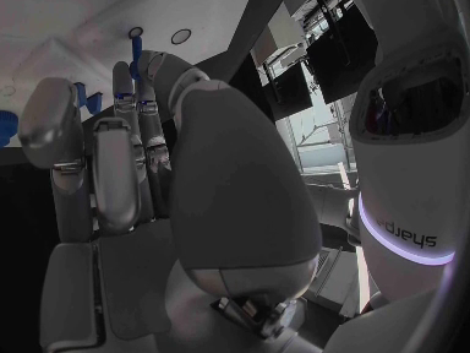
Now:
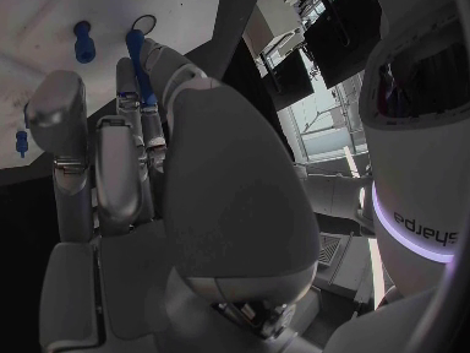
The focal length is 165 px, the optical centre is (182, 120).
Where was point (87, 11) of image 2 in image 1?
[143, 20]
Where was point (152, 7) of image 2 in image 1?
[191, 24]
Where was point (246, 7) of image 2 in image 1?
[259, 27]
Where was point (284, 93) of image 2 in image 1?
[283, 104]
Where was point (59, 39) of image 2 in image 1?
[114, 38]
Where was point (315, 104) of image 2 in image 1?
[312, 118]
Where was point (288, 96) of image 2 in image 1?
[287, 107]
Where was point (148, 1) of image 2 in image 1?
[190, 19]
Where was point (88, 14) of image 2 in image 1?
[143, 22]
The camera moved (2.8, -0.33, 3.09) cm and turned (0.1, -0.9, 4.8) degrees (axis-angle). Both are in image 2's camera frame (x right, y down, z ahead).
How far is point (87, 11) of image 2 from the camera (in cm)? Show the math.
In image 1: (143, 20)
Lens distortion: too large to triangulate
Depth by eye ≈ 8.6 cm
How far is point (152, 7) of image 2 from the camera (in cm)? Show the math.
In image 1: (191, 24)
Lens distortion: too large to triangulate
Depth by eye ≈ 11.8 cm
